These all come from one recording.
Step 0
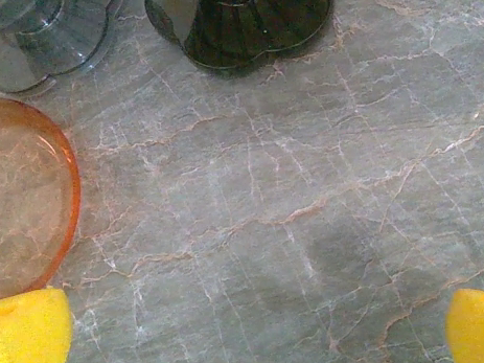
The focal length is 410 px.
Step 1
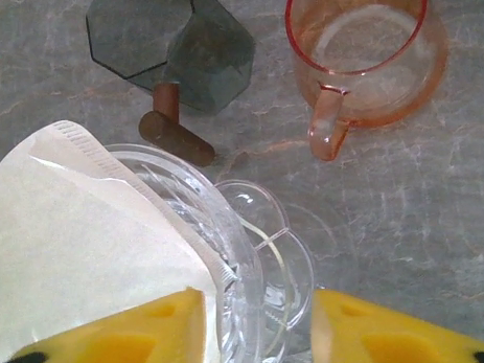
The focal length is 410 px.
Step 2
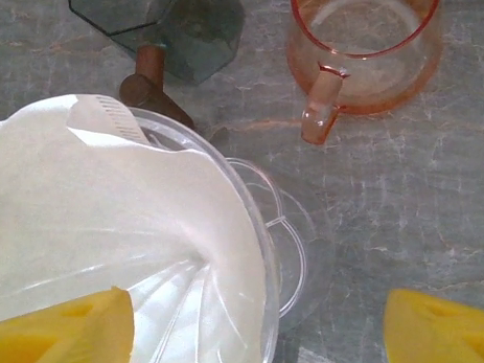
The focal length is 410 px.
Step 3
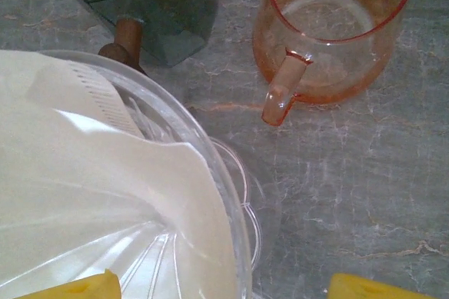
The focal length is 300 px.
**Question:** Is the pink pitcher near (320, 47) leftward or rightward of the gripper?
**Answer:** right

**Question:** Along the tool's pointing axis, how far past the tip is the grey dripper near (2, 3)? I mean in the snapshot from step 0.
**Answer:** ~4.1 inches

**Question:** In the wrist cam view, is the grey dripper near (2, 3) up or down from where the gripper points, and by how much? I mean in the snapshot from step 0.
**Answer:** 2.2 inches up

